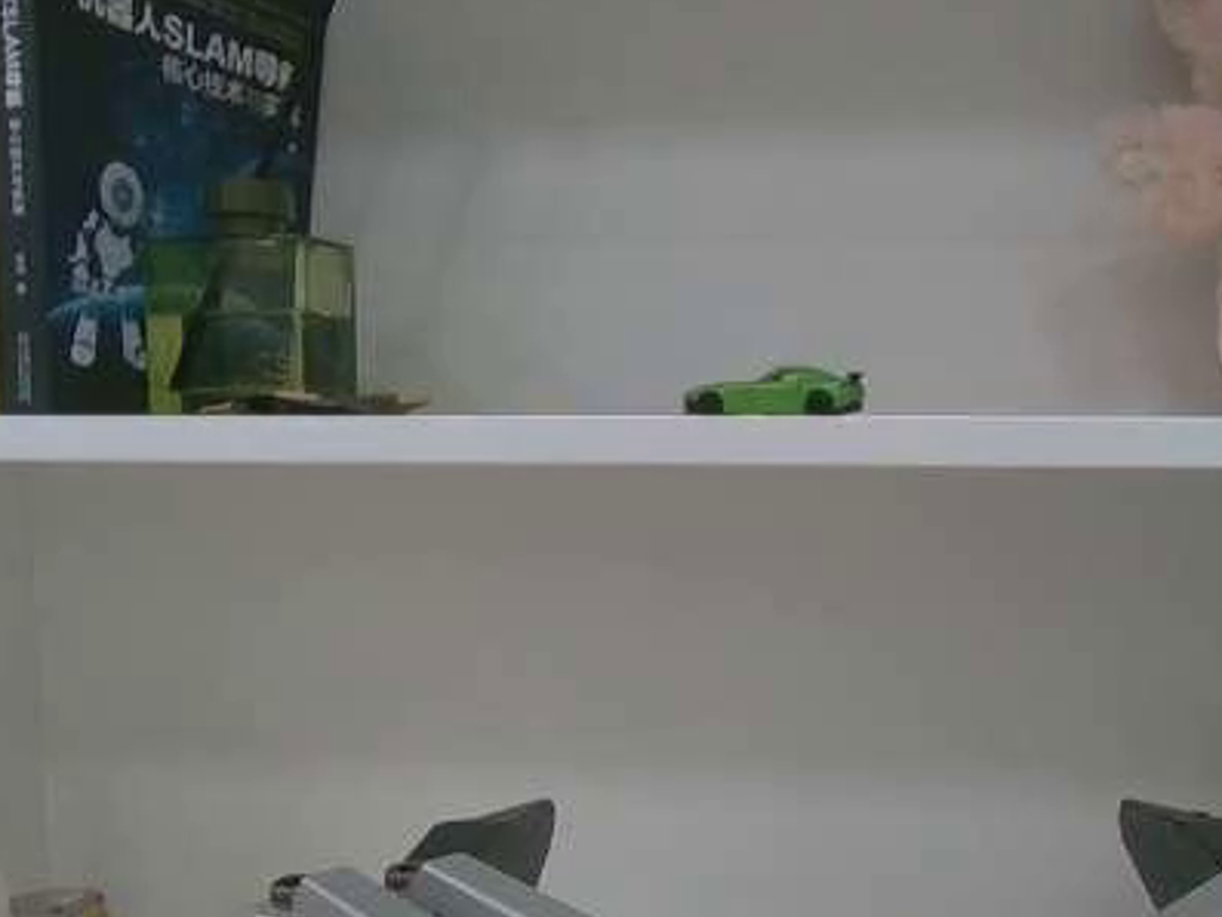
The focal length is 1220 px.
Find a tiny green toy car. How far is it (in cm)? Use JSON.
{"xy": [795, 389], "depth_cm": 53.6}
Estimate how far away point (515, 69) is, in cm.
68.5
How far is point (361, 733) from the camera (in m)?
0.732
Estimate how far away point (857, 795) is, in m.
0.701
